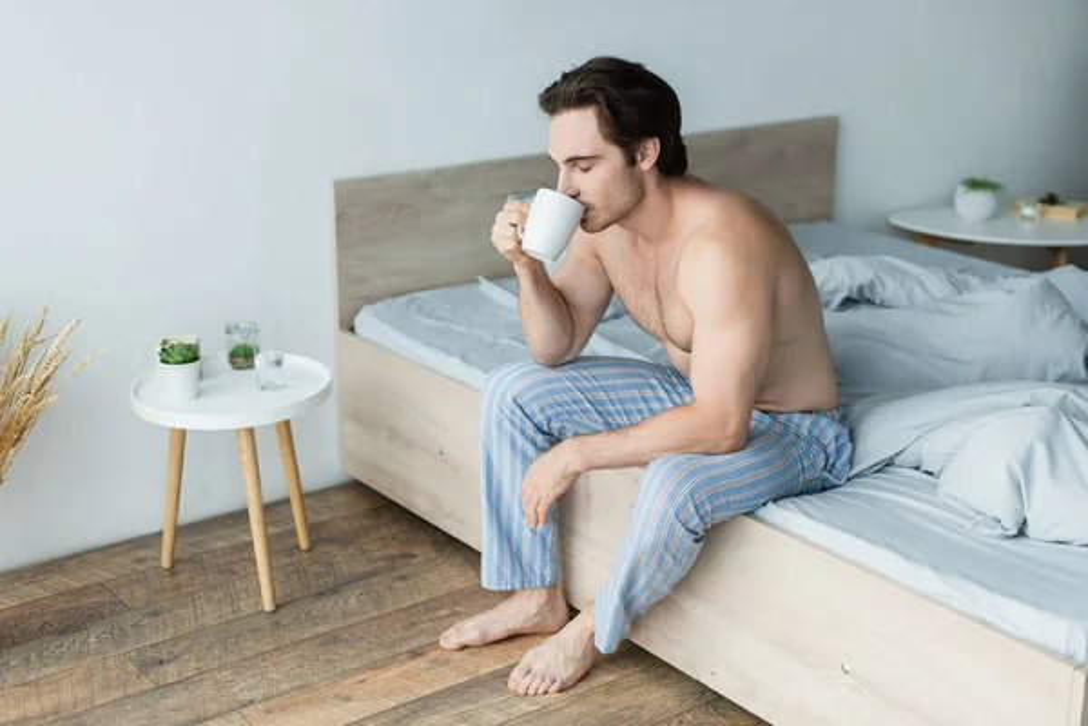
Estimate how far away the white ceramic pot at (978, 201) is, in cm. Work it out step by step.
Opposite edges: (953, 202), (998, 202)
Real size ≈ 12.0 cm
Apparent size = 998 - 953 = 45 px
Focal length ≈ 1420 px
Depth = focal length * real size / apparent size = 1420 * 12.0 / 45 = 378.7 cm
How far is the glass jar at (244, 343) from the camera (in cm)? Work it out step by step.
Opposite edges: (242, 322), (242, 370)
Real size ≈ 9.1 cm
Apparent size = 370 - 322 = 48 px
Depth = focal length * real size / apparent size = 1420 * 9.1 / 48 = 269.2 cm
